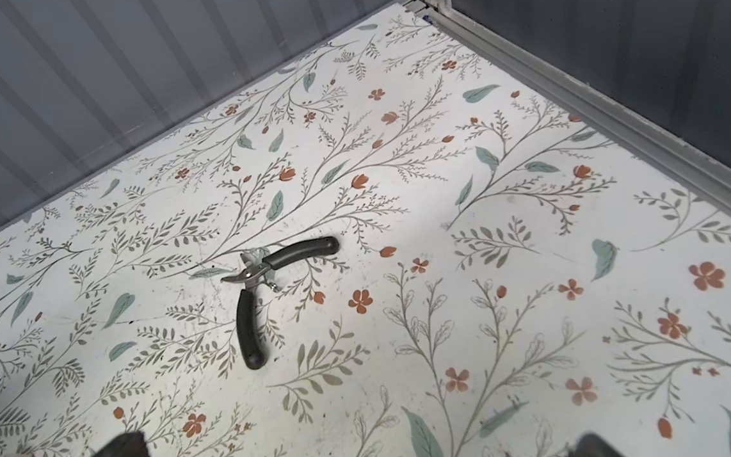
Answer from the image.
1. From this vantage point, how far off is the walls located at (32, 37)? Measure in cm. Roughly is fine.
Around 42 cm.
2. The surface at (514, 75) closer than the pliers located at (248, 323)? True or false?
False.
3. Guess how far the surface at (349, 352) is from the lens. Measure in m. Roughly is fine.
Around 0.27 m.
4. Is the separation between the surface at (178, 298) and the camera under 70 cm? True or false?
True.
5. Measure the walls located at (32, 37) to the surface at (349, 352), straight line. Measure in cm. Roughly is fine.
Around 44 cm.
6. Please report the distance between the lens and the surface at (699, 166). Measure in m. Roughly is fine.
Around 0.31 m.
